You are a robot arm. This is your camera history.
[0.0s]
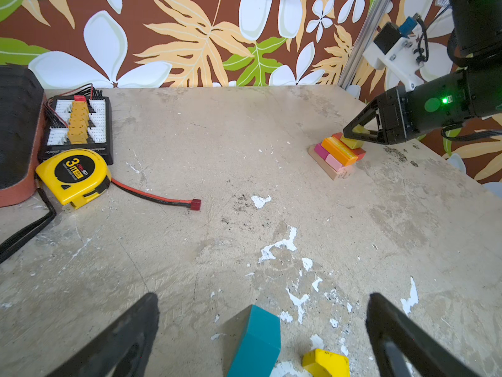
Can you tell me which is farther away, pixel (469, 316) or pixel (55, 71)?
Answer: pixel (55, 71)
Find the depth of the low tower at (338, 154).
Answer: ~0.346 meters
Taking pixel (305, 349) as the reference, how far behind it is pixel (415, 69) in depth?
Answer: ~0.078 meters
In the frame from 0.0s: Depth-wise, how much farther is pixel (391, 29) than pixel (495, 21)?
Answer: ~0.085 meters
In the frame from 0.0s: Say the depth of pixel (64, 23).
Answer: ~0.354 meters
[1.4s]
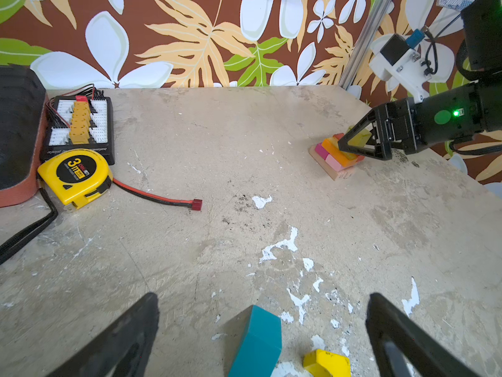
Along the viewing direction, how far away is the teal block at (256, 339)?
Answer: ~0.166 meters
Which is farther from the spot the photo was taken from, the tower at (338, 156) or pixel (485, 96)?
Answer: the tower at (338, 156)
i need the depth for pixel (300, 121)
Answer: ~0.484 meters
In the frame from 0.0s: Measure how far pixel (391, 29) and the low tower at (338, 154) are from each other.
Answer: ~0.168 meters
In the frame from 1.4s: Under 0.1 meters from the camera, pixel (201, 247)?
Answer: no
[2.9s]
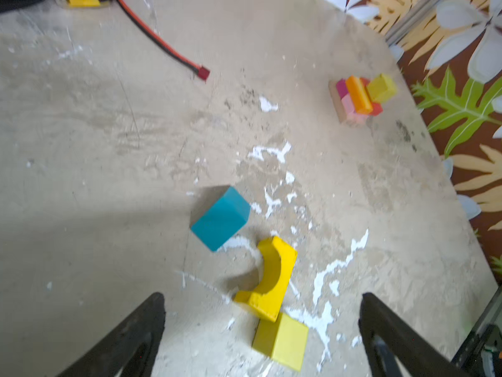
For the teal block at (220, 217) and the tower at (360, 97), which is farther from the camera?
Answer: the tower
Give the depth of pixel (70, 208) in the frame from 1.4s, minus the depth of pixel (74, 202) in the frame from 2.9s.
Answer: 0.079 meters
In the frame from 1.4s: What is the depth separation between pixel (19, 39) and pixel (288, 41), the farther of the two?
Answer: ~0.221 meters
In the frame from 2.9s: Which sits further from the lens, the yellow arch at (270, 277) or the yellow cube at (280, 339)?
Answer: the yellow arch
